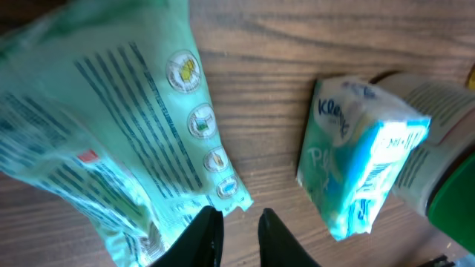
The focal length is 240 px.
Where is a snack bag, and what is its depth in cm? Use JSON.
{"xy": [367, 129], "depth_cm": 9.6}
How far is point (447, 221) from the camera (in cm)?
10.5
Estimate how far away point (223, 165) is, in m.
0.100
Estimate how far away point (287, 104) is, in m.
0.131
